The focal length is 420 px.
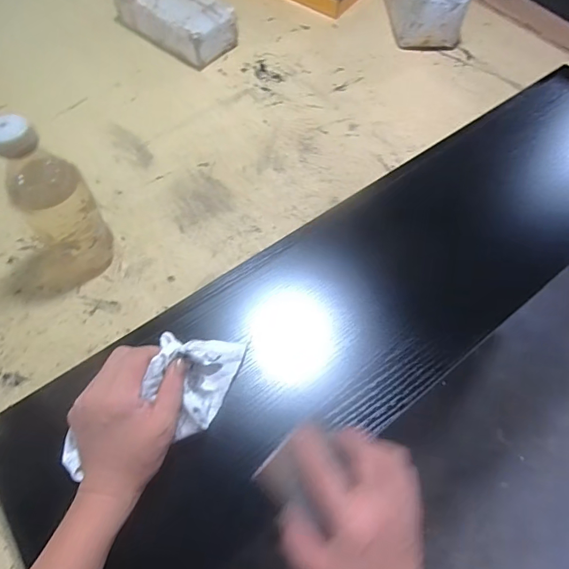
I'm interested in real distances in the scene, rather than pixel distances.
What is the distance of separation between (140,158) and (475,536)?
4.249ft

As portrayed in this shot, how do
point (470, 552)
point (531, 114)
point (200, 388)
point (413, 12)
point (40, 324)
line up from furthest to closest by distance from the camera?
point (470, 552) > point (413, 12) > point (531, 114) > point (40, 324) > point (200, 388)

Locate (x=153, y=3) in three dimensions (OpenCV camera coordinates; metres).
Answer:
(-0.228, -0.488, 0.699)

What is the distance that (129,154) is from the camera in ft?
2.047

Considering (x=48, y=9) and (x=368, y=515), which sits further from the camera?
(x=48, y=9)

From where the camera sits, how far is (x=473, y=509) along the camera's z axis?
123.7 centimetres

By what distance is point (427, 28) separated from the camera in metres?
0.729

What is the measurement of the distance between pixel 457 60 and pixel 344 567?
0.809 meters

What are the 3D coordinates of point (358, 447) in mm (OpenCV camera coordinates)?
(61, 135, 363)

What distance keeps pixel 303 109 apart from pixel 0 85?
20.45 inches

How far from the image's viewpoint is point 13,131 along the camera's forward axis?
0.364 meters

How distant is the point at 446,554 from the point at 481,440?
0.319m

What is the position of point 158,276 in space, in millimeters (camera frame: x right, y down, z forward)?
(-163, -11, 535)

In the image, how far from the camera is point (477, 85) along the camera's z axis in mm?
736

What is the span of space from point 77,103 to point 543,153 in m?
0.721

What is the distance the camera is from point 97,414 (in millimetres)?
339

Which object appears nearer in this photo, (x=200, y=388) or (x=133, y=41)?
(x=200, y=388)

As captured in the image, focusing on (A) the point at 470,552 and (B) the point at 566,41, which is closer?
(B) the point at 566,41

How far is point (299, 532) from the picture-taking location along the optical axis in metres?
0.351

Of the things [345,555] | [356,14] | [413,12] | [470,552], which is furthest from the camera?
[470,552]

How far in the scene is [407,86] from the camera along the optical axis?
0.720m

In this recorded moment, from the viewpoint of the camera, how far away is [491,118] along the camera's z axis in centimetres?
63.8

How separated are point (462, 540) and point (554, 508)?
0.295 m
